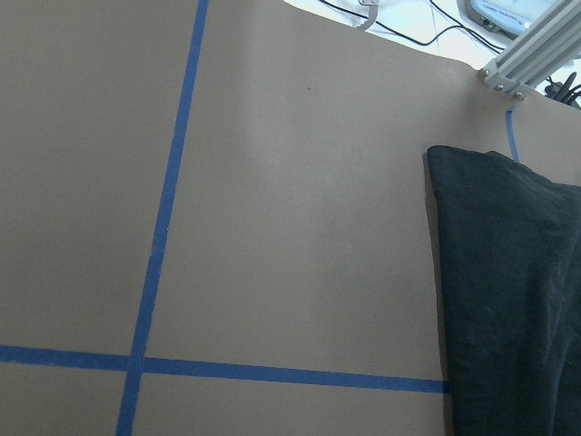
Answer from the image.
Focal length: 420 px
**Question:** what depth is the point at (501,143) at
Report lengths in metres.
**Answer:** 0.524

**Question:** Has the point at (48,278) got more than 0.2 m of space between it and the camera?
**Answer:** Yes

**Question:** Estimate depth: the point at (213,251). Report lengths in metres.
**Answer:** 0.337

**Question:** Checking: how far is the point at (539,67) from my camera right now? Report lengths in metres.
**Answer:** 0.522

